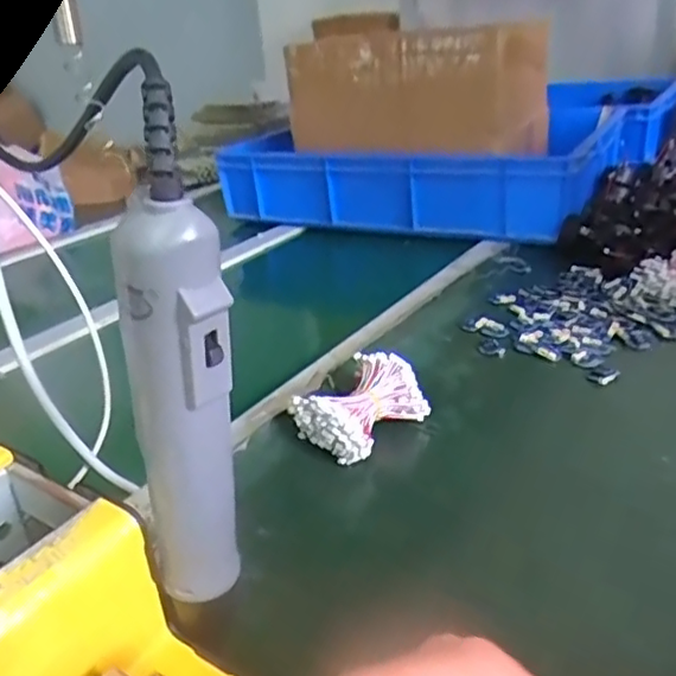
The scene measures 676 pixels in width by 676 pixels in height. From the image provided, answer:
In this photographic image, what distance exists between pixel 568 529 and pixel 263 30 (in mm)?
2597

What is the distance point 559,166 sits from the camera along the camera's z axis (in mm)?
889

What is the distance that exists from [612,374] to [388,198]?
1.632 ft

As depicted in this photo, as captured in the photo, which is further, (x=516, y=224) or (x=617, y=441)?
(x=516, y=224)

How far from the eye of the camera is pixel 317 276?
1183 millimetres

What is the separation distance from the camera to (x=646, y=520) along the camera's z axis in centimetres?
46.4

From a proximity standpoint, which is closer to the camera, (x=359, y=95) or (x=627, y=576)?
(x=627, y=576)

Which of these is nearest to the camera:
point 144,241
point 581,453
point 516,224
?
point 144,241

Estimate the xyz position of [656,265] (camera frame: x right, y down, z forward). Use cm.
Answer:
(36.5, -8.4, 77.8)

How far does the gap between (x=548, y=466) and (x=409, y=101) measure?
72.4cm

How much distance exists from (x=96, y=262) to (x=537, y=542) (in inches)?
38.09

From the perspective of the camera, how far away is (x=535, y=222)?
92.8 centimetres

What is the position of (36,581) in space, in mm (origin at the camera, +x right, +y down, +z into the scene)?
(-104, 84, 234)

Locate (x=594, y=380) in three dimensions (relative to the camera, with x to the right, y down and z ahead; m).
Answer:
(0.235, 0.039, 0.621)

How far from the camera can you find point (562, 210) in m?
0.92

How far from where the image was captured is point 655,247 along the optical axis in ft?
2.87

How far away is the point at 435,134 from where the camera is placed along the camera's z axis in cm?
109.1

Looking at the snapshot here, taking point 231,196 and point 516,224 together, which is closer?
point 516,224

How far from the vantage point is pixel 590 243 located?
0.86 m

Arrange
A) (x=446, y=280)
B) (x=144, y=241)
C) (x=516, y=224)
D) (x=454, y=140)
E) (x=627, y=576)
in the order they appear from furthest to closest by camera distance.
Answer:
(x=454, y=140) → (x=516, y=224) → (x=446, y=280) → (x=627, y=576) → (x=144, y=241)

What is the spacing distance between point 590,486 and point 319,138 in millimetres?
876

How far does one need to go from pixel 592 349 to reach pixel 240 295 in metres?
0.72

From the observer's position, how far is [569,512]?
47.4 cm
